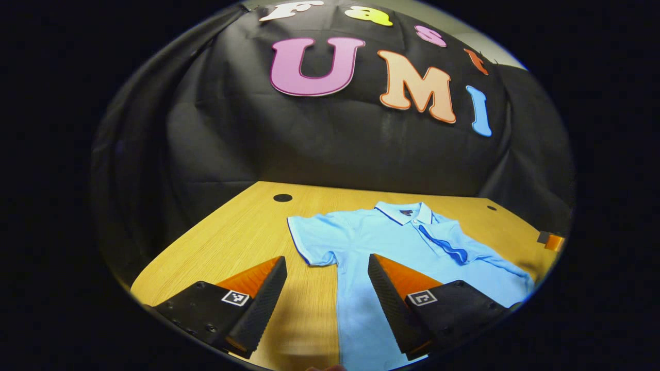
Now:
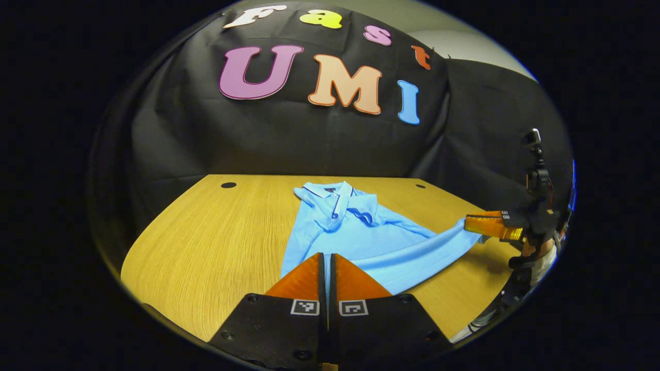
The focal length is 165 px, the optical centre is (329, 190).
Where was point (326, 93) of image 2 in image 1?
[399, 94]
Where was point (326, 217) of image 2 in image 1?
[411, 252]
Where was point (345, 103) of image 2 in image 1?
[421, 108]
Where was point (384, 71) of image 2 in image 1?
[451, 75]
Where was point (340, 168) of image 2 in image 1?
[410, 184]
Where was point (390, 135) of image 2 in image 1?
[465, 147]
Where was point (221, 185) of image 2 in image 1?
[275, 197]
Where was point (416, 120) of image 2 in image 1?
[489, 132]
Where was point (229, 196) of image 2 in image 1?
[284, 212]
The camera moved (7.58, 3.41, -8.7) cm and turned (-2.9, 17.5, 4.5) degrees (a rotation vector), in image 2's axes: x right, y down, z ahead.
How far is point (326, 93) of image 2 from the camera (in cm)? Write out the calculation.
Match in image 1: (399, 94)
Lens distortion: too large to triangulate
Depth by eye ≈ 53.6 cm
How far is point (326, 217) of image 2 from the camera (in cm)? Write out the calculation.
Match in image 1: (411, 252)
Lens distortion: too large to triangulate
Depth by eye ≈ 34.0 cm
